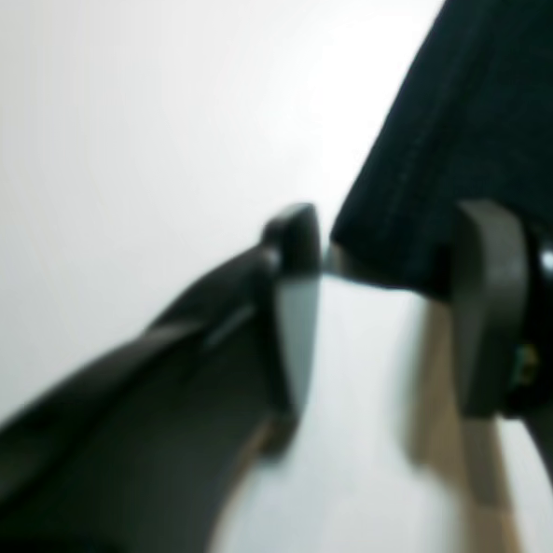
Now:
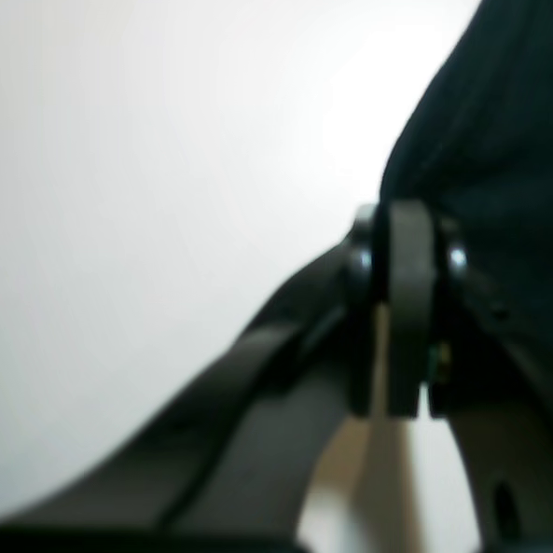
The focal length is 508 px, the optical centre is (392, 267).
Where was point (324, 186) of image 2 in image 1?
[273, 130]
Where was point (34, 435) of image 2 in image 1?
out of view
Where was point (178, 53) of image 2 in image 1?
out of view
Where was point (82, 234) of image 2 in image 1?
out of view
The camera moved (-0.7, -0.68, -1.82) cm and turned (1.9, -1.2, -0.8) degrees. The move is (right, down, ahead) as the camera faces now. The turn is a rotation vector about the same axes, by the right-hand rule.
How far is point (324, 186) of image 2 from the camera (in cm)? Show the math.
In image 1: (273, 130)
Lens distortion: small
With the camera's turn undone = (273, 130) rotated by (-1.9, 1.2, 0.8) degrees = (287, 147)
Shift in y = 147 − 186 = -39 px
Pixels from centre = 147 − 267 = -120 px
Depth = (focal length × move down − pixels from centre × move ahead) / shift = (508 × (-0.68) − (-120) × (-1.82)) / (-39) = (-345.44 − 218.4) / (-39) = -563.84 / (-39) = 14.5 cm
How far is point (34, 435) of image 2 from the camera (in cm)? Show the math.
In image 1: out of view, so can't triangulate
Estimated depth ≈ 12.5 cm
